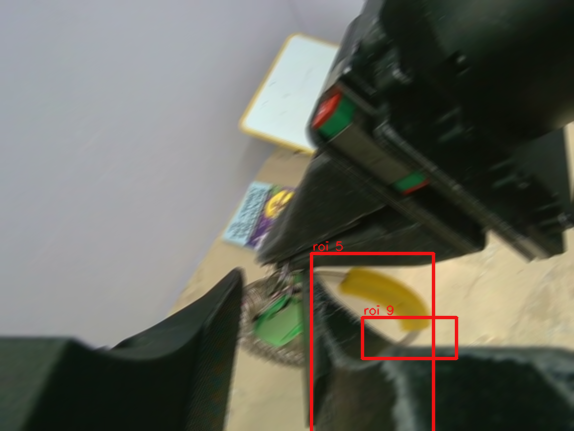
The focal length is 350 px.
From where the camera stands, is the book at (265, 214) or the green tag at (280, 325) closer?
green tag
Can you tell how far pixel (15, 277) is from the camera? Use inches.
18
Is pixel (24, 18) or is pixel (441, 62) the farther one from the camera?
pixel (24, 18)
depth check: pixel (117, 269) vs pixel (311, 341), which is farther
pixel (117, 269)
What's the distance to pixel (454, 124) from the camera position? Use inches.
3
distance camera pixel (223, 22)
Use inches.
26
